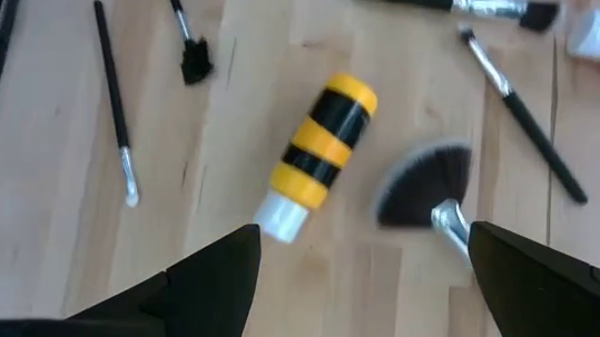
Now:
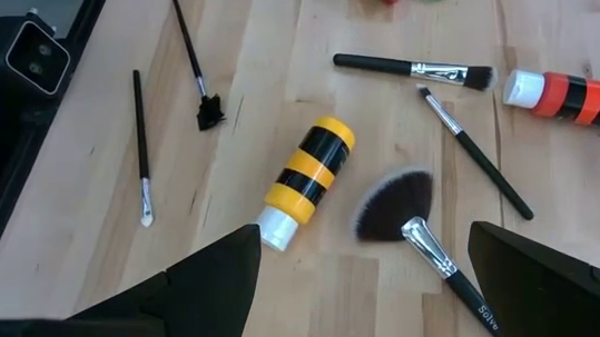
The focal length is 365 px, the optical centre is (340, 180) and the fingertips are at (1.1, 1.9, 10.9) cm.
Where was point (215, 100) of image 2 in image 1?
[201, 47]
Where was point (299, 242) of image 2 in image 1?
[310, 228]
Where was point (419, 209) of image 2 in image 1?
[452, 190]
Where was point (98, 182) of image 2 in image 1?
[70, 151]
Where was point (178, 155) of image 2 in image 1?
[162, 116]
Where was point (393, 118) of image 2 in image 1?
[426, 70]
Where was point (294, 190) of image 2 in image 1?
[303, 172]
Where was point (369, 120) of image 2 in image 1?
[395, 73]
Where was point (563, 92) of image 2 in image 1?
out of view
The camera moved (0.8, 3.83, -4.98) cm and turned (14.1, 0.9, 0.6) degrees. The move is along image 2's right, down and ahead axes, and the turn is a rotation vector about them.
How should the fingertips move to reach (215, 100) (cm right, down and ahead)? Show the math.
Match in image 1: (201, 47)
Lens distortion: small
With the camera's turn undone = (201, 47) rotated by (-14.1, -0.9, -0.6) degrees = (201, 143)
Disparity in y = 143 − 100 = 43 px
Pixels from centre = 143 − 180 = -37 px
Depth = (focal length × move down − pixels from centre × move ahead) / disparity = (365 × 3.83 − (-37) × (-4.98)) / 43 = (1397.95 − 184.26) / 43 = 1213.69 / 43 = 28.2 cm
Right of the camera = (x − centre x) × depth / focal length = (215 − 340) × 28.2 / 365 = -9.7 cm
Down from the camera = (y − centre y) × depth / focal length = (100 − 180) × 28.2 / 365 = -6.2 cm
Offset = (right, down, depth) − fingertips = (-9.7, -6.2, 28.2) − (1.1, 1.9, 10.9) = (-10.8, -8.1, 17.3) cm
Would closing now pinch that exact spot? no
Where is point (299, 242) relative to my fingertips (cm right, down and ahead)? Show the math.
Match in image 1: (310, 228)
Lens distortion: small
With the camera's turn undone = (310, 228) rotated by (-14.1, -0.9, -0.6) degrees = (303, 325)
Disparity in y = 325 − 242 = 83 px
Pixels from centre = 325 − 180 = 145 px
Depth = (focal length × move down − pixels from centre × move ahead) / disparity = (365 × 3.83 − 145 × (-4.98)) / 83 = (1397.95 − (-722.1)) / 83 = 2120.05 / 83 = 25.5 cm
Right of the camera = (x − centre x) × depth / focal length = (299 − 340) × 25.5 / 365 = -2.9 cm
Down from the camera = (y − centre y) × depth / focal length = (242 − 180) × 25.5 / 365 = 4.3 cm
Offset = (right, down, depth) − fingertips = (-2.9, 4.3, 25.5) − (1.1, 1.9, 10.9) = (-4.0, 2.4, 14.6) cm
Would closing now pinch that exact spot? no
